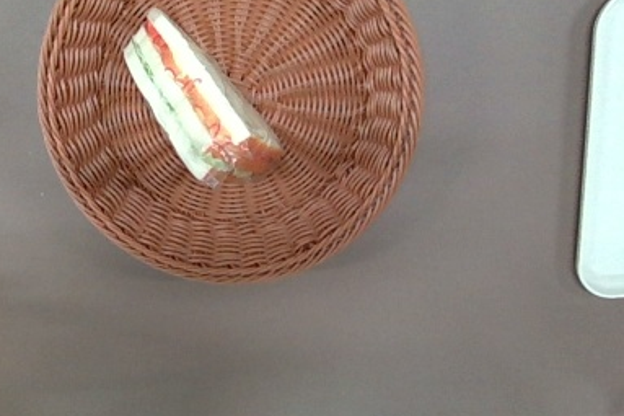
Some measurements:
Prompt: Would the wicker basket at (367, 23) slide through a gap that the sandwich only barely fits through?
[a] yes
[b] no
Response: b

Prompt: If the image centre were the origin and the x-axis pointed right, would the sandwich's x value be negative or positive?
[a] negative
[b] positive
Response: a

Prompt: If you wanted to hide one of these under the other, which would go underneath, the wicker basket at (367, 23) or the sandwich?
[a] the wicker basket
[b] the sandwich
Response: b

